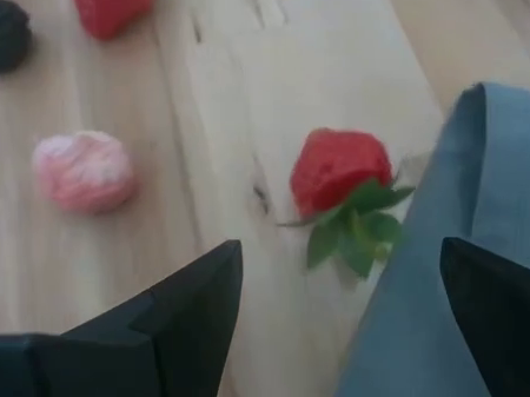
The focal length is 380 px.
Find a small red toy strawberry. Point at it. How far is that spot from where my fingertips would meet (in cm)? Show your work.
Where the fingertips would meet: pixel (342, 252), depth ~ 10.9 cm
Small red toy strawberry: pixel (340, 180), depth ~ 11.1 cm
Forward = object depth - fingertip depth = 11.1 - 10.9 = 0.2 cm
Right of the fingertips ~ 0.0 cm
Down from the fingertips ~ -2.0 cm
Straight-line distance = sqrt(forward**2 + right**2 + down**2) = sqrt(0.2**2 + 0.0**2 + (-2.0)**2) = 2.0 cm
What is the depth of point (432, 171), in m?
0.139
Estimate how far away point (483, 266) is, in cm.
8.5
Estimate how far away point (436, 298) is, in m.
0.120
